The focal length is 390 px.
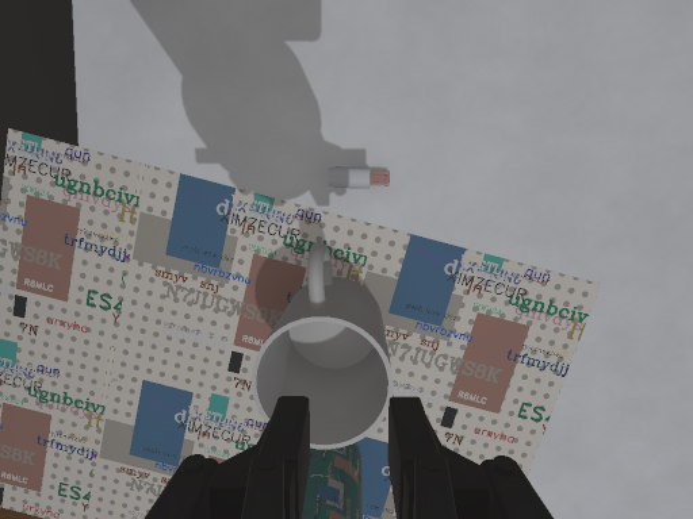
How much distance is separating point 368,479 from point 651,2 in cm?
44.9

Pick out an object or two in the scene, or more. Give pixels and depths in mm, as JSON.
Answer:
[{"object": "plug", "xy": [356, 177], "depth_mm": 303}, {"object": "can", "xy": [334, 484], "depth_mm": 287}, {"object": "mug", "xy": [328, 357], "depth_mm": 339}]

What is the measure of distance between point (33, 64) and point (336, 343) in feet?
2.21

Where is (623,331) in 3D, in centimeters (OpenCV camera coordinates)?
(23.4, 6.1, 33.1)

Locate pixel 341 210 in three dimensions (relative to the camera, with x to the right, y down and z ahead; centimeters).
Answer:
(-0.4, -4.1, 32.2)

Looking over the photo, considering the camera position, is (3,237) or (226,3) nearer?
(226,3)

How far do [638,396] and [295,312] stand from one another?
31.3 cm

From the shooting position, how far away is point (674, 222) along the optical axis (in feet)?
1.03

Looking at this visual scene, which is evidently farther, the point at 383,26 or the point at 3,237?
the point at 3,237

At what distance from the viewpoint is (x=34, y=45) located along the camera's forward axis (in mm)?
614

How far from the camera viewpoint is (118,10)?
30.2 cm

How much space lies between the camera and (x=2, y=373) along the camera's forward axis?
356 mm

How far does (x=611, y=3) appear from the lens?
0.29m

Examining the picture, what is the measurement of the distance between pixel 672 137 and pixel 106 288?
0.48m

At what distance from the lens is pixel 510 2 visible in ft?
0.96

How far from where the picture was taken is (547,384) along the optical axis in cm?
34.0

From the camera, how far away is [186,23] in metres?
0.30
